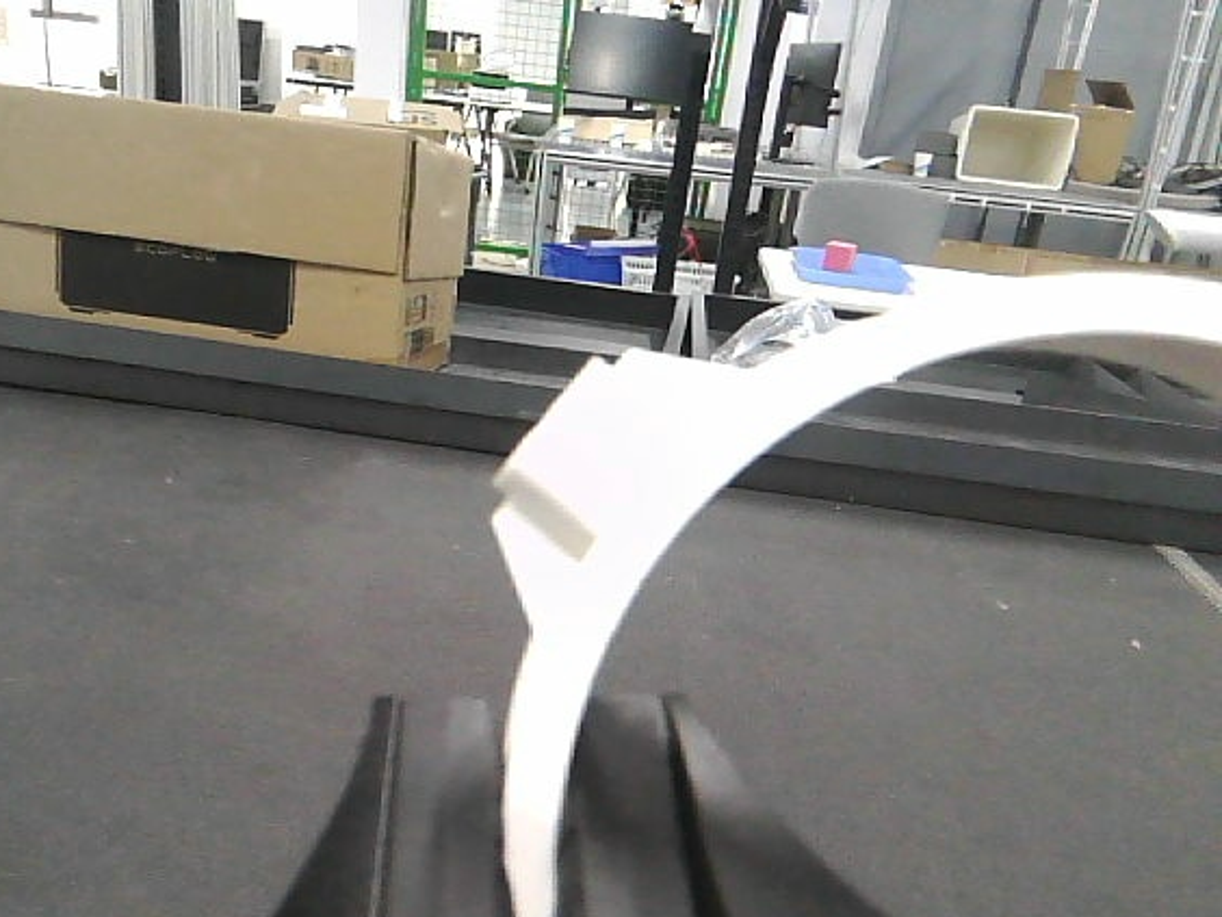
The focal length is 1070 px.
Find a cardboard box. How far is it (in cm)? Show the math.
Position in the image: (193, 217)
Opposite edges: (186, 332), (215, 108)
Apparent size = sqrt((215 - 186)**2 + (332 - 108)**2) = 226 px
Physical size ~ 21.2 cm
Distance from the camera = focal length * physical size / apparent size = 1070 * 21.2 / 226 = 100.4 cm
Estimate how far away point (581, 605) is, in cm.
9.7
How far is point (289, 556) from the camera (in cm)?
79.4
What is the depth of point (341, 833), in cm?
8.8
